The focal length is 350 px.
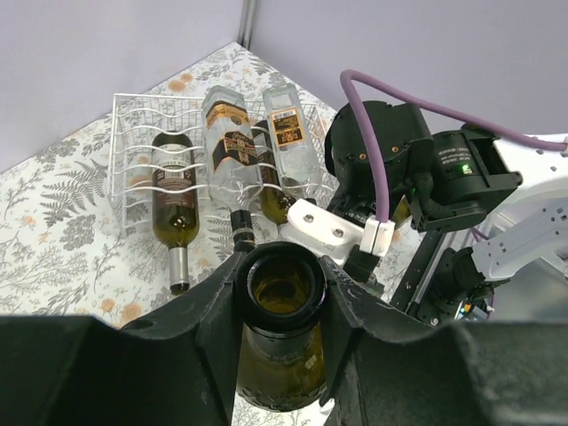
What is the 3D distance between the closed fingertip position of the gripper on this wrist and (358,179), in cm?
12.5

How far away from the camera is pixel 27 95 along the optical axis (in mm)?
566

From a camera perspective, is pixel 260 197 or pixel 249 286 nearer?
pixel 249 286

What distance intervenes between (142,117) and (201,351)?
78.4cm

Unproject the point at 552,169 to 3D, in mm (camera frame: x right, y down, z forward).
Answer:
(233, -40, 298)

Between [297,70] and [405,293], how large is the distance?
0.65 metres

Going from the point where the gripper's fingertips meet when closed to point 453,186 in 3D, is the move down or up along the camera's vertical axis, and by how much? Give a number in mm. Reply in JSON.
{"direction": "up", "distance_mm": 43}

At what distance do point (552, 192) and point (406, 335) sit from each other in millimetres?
335

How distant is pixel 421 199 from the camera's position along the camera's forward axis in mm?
281

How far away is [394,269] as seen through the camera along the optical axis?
716 millimetres

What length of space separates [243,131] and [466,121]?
0.33 metres

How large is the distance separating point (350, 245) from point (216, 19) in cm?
83.6

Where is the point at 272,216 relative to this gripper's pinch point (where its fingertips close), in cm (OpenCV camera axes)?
(-2.0, -1.8, 47.3)

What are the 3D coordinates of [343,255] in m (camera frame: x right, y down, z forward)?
(0.033, 0.022, 0.201)

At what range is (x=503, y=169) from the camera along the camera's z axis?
11.31 inches

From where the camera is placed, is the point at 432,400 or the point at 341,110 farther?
the point at 341,110

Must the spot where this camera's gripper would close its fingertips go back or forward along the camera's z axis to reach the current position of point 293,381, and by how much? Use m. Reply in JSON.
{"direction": "forward", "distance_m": 0.021}

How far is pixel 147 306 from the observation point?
0.56m

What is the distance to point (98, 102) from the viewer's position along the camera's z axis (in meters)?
0.70

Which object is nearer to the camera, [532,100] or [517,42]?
[517,42]

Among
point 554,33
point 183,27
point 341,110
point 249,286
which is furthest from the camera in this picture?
point 183,27

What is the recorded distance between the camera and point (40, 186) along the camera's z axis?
0.62 meters

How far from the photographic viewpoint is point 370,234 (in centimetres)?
19.9

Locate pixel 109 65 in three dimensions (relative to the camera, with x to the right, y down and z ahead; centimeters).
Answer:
(-34.0, -29.2, 66.3)

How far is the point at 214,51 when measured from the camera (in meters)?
0.92

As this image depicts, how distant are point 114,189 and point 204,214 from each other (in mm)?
173

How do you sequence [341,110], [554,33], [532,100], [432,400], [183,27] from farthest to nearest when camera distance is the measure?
[183,27] → [532,100] → [554,33] → [341,110] → [432,400]
